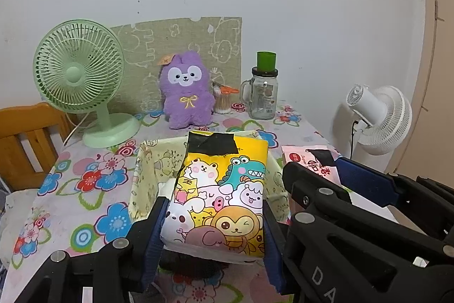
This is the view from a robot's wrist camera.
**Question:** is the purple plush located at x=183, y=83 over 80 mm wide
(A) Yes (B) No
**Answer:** A

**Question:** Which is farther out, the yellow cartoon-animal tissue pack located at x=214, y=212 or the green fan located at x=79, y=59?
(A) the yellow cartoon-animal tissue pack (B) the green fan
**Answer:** B

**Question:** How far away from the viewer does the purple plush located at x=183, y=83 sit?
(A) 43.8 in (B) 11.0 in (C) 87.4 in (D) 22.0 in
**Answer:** D

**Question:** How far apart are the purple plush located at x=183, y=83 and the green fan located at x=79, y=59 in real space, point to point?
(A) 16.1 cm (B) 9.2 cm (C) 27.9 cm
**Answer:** C

